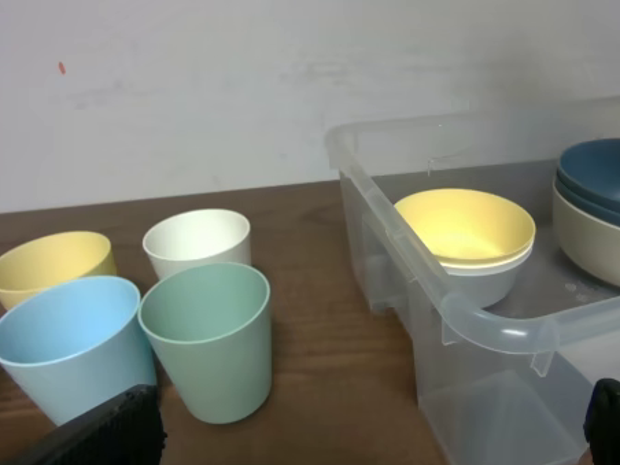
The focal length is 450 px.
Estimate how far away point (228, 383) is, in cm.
26.4
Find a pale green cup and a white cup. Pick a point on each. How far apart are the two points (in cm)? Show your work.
Pale green cup: pixel (205, 309), depth ≈ 30.8 cm
White cup: pixel (202, 237), depth ≈ 36.6 cm
Offset across the image ≈ 5.6 cm
Depth offset = 36.6 - 30.8 = 5.8 cm
Straight-line distance = √(offset across the image² + depth offset²) = √(5.6² + 5.8²) = 8.1 cm
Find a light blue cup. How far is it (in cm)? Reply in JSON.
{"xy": [89, 328], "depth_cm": 29.4}
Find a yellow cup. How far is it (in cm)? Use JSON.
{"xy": [58, 258], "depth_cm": 33.6}
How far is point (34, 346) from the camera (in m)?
0.27
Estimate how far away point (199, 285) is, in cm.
30.0
